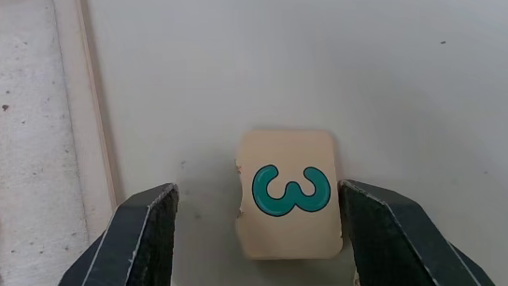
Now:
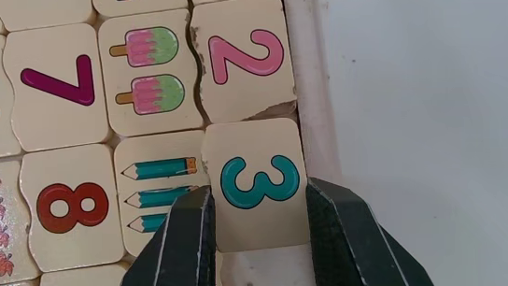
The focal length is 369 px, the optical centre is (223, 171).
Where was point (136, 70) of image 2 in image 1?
out of view
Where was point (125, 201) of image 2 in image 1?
out of view
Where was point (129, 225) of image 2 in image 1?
out of view
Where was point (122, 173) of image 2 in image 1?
out of view
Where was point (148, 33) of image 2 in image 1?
out of view
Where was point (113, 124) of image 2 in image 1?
out of view
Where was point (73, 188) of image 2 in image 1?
out of view
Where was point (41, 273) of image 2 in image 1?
out of view
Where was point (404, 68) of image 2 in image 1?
out of view
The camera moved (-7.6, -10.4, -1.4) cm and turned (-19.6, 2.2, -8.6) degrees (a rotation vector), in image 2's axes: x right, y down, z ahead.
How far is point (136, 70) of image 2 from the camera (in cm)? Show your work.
Same point in image 1: out of view, so can't triangulate
Depth: about 10.7 cm
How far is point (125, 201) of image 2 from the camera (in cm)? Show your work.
Same point in image 1: out of view, so can't triangulate
Depth: about 10.8 cm
